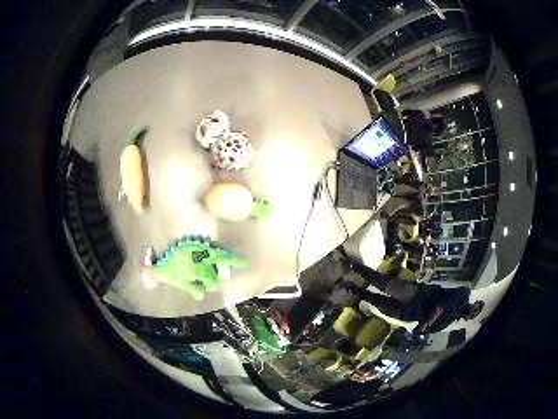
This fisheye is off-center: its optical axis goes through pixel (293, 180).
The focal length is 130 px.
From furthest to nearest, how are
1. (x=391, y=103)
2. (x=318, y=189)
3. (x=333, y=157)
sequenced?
(x=391, y=103)
(x=333, y=157)
(x=318, y=189)

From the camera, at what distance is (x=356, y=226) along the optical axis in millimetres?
577

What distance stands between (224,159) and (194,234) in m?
0.203

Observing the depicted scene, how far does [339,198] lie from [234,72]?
616 millimetres

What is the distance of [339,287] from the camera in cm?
126.5

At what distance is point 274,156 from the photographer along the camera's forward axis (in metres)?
0.402

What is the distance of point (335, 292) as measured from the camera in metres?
1.246

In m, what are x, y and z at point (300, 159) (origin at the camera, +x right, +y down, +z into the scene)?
(0.014, -0.053, 0.454)

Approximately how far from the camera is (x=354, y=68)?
1717 mm

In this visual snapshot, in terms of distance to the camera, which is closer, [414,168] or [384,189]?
[384,189]

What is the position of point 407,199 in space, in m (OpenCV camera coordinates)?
(1.211, 0.273, 1.149)

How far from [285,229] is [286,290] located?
0.822m

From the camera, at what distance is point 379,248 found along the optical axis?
1.327 meters

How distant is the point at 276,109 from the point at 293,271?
56.0cm

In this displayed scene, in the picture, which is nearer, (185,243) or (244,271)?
(185,243)

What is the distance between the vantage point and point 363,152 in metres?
0.581

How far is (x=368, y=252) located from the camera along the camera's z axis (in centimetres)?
120.7

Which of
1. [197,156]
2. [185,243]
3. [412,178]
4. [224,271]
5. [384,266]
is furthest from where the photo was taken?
[384,266]

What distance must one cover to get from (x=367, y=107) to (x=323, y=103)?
52.5 centimetres

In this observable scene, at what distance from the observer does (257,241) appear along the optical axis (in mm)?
334

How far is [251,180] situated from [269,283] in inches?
12.72

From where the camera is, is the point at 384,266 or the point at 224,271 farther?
the point at 384,266

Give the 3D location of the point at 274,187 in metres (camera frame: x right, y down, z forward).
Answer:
(-0.066, 0.038, 0.388)
